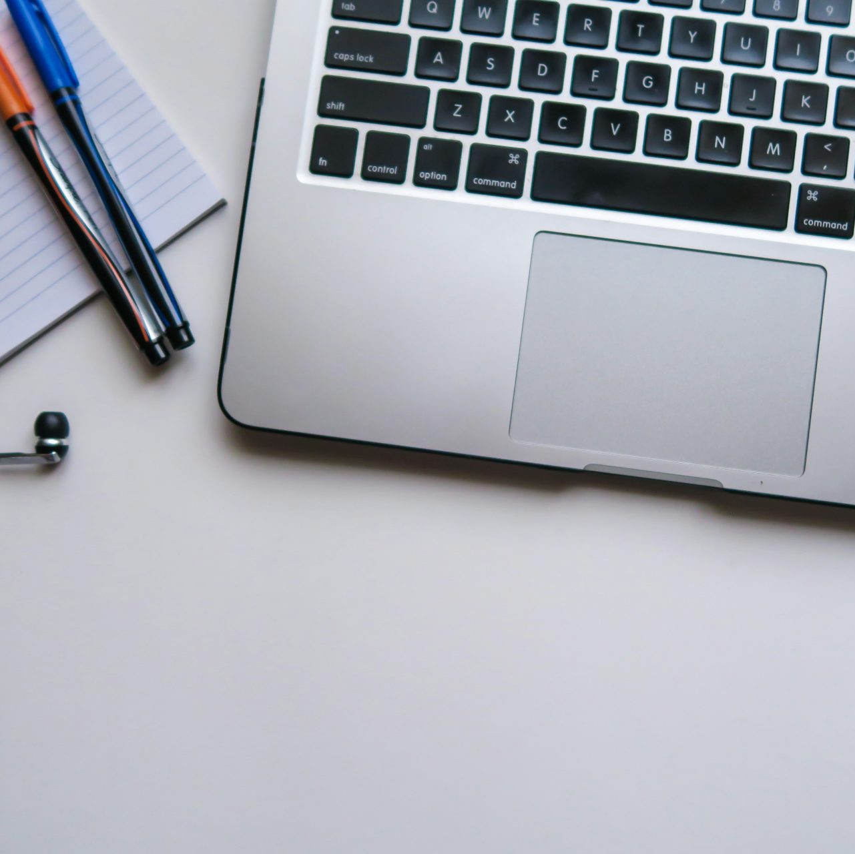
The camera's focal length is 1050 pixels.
What's the physical length of the shift key at [374, 102]? Answer in a sentence. The maximum extent of the shift key at [374, 102] is roughly 1.5 inches.
Give me the depth of the shift key at [374, 102]. Answer in a sentence. The camera sees the shift key at [374, 102] at a depth of 15.2 inches.
